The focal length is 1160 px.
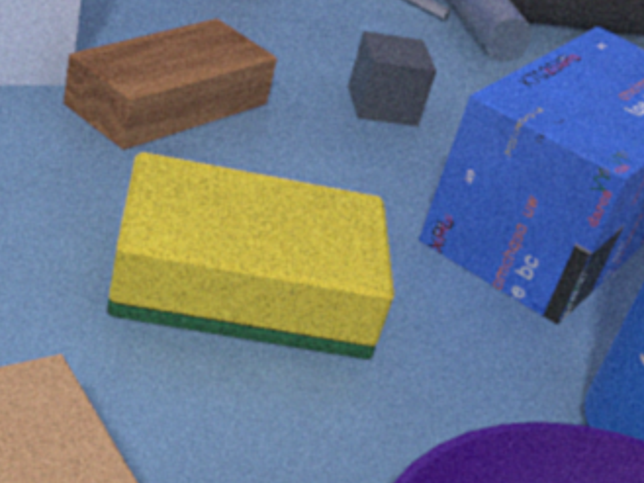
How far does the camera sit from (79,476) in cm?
28.1

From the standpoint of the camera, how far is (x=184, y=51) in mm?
517

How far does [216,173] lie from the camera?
43.4cm

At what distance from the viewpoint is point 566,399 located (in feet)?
1.40

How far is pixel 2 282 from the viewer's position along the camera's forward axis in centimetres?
40.5

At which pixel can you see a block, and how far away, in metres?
[167,81], 0.492 metres

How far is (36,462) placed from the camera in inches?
11.07
